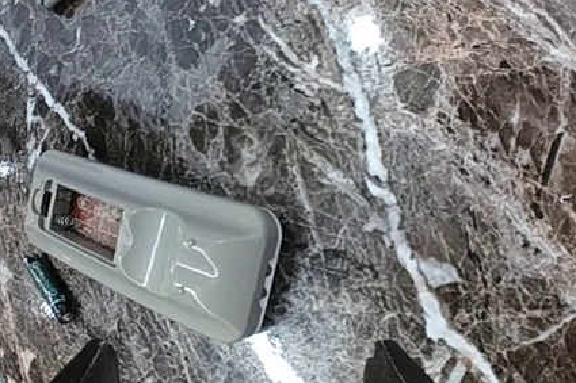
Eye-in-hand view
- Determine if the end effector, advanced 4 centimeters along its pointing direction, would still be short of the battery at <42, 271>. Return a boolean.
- true
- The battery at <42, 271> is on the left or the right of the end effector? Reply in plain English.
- It's left for the battery at <42, 271>.
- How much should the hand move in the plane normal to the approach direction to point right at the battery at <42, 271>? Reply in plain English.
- Move 10.2 centimeters left and 7.0 centimeters down.
